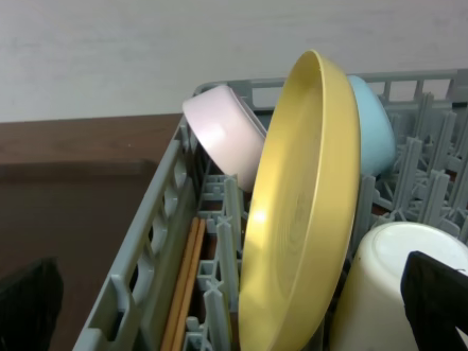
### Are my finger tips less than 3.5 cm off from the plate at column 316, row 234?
No

